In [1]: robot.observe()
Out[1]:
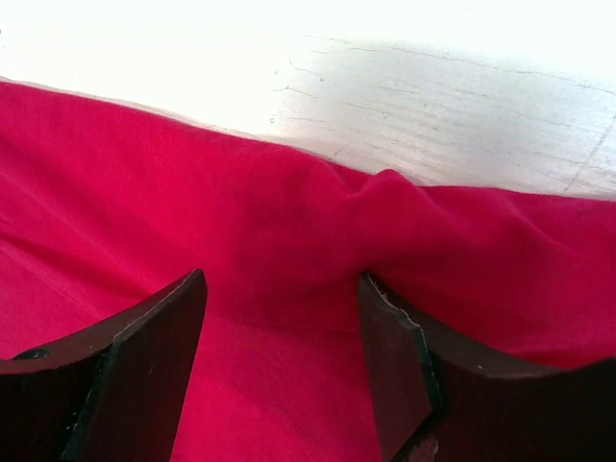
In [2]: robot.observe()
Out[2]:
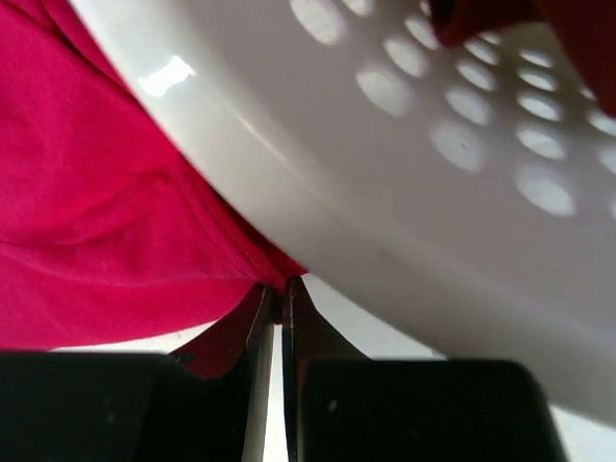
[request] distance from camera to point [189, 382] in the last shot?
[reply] 0.037 metres
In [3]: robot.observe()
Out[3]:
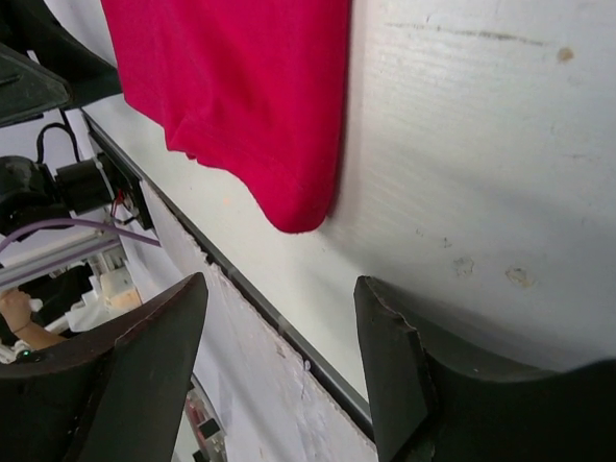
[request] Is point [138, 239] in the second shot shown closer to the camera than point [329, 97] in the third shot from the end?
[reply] Nope
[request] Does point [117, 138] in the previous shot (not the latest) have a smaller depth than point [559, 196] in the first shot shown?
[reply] Nope
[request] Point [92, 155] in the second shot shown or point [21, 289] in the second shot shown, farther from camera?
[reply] Point [21, 289] in the second shot shown
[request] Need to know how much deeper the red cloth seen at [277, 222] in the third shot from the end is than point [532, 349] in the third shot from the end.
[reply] 0.030 metres
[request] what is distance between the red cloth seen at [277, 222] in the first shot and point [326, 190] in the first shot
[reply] 0.024 metres
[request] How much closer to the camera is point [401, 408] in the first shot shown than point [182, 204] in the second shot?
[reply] 0.069 metres
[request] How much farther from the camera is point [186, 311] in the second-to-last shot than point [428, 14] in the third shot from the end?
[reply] 0.051 metres
